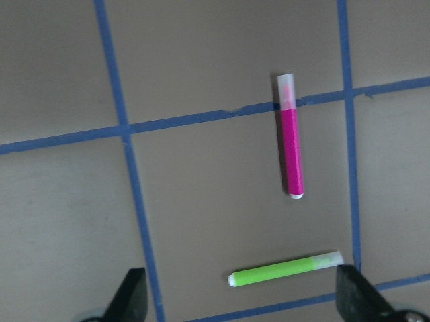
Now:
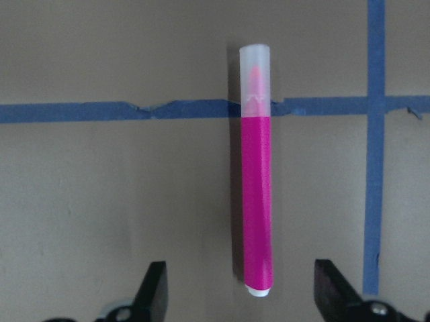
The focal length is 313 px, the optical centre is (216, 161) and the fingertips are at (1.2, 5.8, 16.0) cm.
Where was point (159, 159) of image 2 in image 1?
[240, 137]
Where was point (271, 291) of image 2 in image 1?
[303, 195]
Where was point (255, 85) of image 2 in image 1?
[287, 94]
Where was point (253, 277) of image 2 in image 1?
[293, 188]
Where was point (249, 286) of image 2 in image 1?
[292, 194]
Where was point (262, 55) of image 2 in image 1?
[289, 79]
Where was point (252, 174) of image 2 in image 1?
[289, 138]
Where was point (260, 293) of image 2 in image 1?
[298, 196]
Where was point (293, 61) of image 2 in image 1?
[305, 77]
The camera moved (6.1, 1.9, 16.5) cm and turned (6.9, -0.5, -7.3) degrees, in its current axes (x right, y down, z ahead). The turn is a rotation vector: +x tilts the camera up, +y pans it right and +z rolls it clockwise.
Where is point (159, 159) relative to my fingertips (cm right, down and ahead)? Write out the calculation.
Match in image 1: (240, 137)
Lens distortion: small
Corrected for the turn = (240, 137) rotated by (-6.9, 0.5, 7.3) degrees = (243, 178)
Shift in x = 243 - 159 = 84 px
Pixels from centre = 243 - 216 = 27 px
Depth = (focal length * move right - pixels from centre * move ahead) / shift = (313 * 6.1 - 27 * 16.5) / 84 = (1909.3 - 445.5) / 84 = 1463.8 / 84 = 17.4 cm
Right of the camera = (x - centre x) * depth / focal length = (159 - 216) * 17.4 / 313 = -3.2 cm
Down from the camera = (y - centre y) * depth / focal length = (159 - 161) * 17.4 / 313 = -0.1 cm
From the fingertips = (right, down, depth) - fingertips = (-3.2, -0.1, 17.4) - (1.2, 5.8, 16.0) = (-4.4, -5.9, 1.4) cm
Would closing now pinch that exact spot? no
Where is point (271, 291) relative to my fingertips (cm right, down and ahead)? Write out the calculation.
Match in image 1: (303, 195)
Lens distortion: small
Corrected for the turn = (303, 195) rotated by (-6.9, 0.5, 7.3) degrees = (300, 245)
Shift in y = 245 - 291 = -46 px
Pixels from centre = 245 - 161 = 84 px
Depth = (focal length * move down - pixels from centre * move ahead) / shift = (313 * 1.9 - 84 * 16.5) / (-46) = (594.7 - 1386) / (-46) = -791.3 / (-46) = 17.2 cm
Right of the camera = (x - centre x) * depth / focal length = (271 - 216) * 17.2 / 313 = 3.0 cm
Down from the camera = (y - centre y) * depth / focal length = (291 - 161) * 17.2 / 313 = 7.1 cm
From the fingertips = (right, down, depth) - fingertips = (3.0, 7.1, 17.2) - (1.2, 5.8, 16.0) = (1.8, 1.3, 1.2) cm
Would closing now pinch that exact spot? maybe
